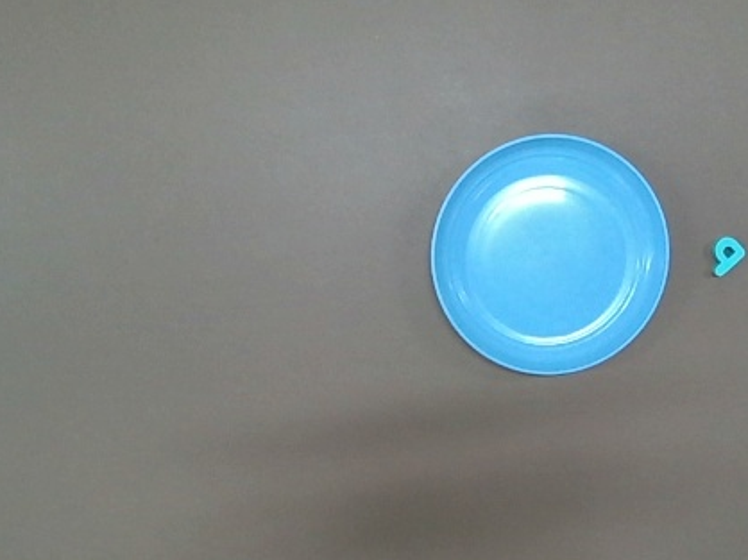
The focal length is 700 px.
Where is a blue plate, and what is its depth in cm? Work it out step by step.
Pixel: (552, 237)
Opposite edges: (550, 135), (550, 374)
Size in the image = 374 - 135 = 239 px
True size: about 19.7 cm
Distance = focal length * true size / size in the image = 700 * 19.7 / 239 = 57.7 cm
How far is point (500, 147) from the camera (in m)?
0.554
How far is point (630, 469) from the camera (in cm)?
62.3
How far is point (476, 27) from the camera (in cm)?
56.7
